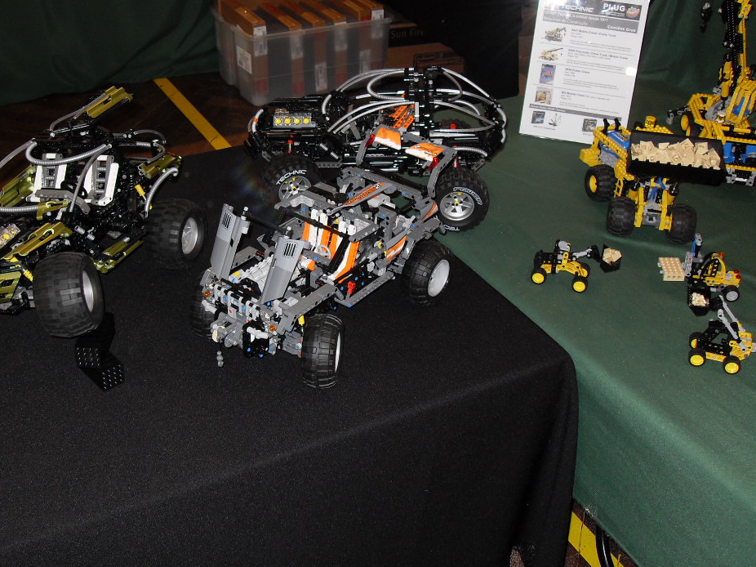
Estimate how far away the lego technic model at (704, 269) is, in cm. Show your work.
Edge pixels: (691, 242), (739, 297)
Physical span: about 10.9 cm
Apparent span = sqrt((739 - 691)^2 + (297 - 242)^2) = 73 px
Focal length: about 890 px
Distance from the camera = focal length * physical span / apparent span = 890 * 10.9 / 73 = 132.9 cm
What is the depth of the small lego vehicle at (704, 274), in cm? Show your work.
Edge pixels: (692, 240), (739, 296)
Physical span: about 10.9 cm
Apparent span = sqrt((739 - 692)^2 + (296 - 240)^2) = 73 px
Distance from the camera = focal length * physical span / apparent span = 890 * 10.9 / 73 = 132.9 cm
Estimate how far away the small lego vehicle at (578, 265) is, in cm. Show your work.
Edge pixels: (533, 258), (619, 268)
Physical span: about 13.0 cm
Apparent span = sqrt((619 - 533)^2 + (268 - 258)^2) = 87 px
Distance from the camera = focal length * physical span / apparent span = 890 * 13.0 / 87 = 133.0 cm
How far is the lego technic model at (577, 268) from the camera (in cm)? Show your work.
Edge pixels: (533, 258), (619, 268)
Physical span: about 13.1 cm
Apparent span = sqrt((619 - 533)^2 + (268 - 258)^2) = 87 px
Distance from the camera = focal length * physical span / apparent span = 890 * 13.1 / 87 = 134.0 cm
